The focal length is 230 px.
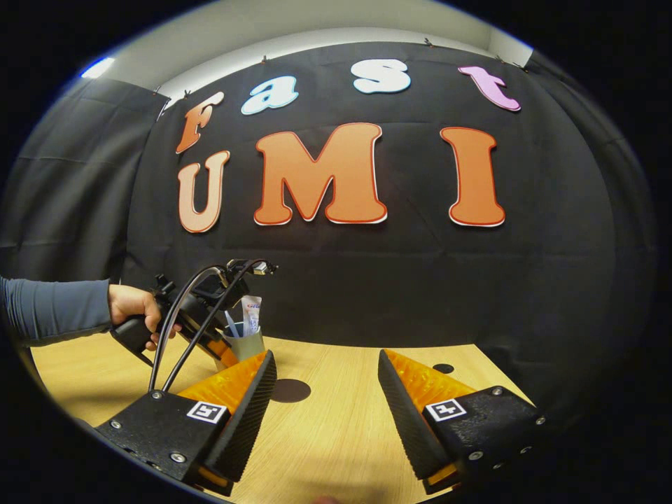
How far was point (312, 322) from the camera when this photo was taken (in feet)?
1.893

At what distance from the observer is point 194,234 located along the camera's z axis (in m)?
0.671

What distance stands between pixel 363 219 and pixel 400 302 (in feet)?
0.786

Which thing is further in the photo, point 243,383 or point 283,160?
point 283,160

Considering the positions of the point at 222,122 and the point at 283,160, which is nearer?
the point at 283,160

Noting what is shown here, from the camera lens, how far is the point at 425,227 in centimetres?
47.5

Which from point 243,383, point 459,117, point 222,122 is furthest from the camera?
point 222,122

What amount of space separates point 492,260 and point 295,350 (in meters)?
0.550

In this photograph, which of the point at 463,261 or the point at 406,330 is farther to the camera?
the point at 406,330

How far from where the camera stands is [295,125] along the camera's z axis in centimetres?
54.6

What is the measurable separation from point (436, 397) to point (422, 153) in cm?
53.3

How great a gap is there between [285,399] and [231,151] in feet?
2.551

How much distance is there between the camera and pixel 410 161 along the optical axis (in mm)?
466

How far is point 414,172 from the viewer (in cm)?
46.6

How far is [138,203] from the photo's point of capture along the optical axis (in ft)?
2.214

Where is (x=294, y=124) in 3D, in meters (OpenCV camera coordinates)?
(-0.115, -0.423, 0.548)

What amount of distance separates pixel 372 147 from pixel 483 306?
0.519m

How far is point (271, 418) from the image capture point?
245 millimetres

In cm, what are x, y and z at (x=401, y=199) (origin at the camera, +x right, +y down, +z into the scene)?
(14.8, -13.5, 48.1)

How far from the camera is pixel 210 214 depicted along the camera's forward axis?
0.640 meters

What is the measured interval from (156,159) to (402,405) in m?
1.194

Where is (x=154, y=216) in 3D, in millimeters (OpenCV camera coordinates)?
(-756, -177, 703)

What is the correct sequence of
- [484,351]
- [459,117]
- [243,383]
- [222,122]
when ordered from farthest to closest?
1. [222,122]
2. [484,351]
3. [459,117]
4. [243,383]
